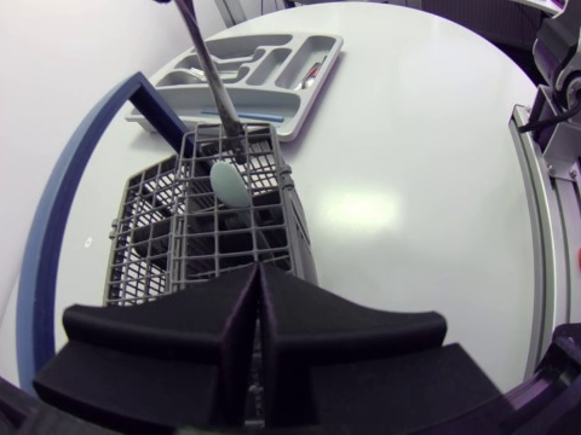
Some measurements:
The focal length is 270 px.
Depth check: is point [352, 257] in front of point [122, 129] from the camera's point of view? Return a boolean.
Answer:
True
What's the distance to point [91, 74] from the camera position?
Answer:
52.0 cm
What's the depth of point [317, 126] in this frame?
Answer:
36.4 cm
Can you tell how far point [467, 102] is from the camera?
Answer:
32.0 cm
Tell me the distance between the camera and point [55, 40].
Answer:
37.9 cm
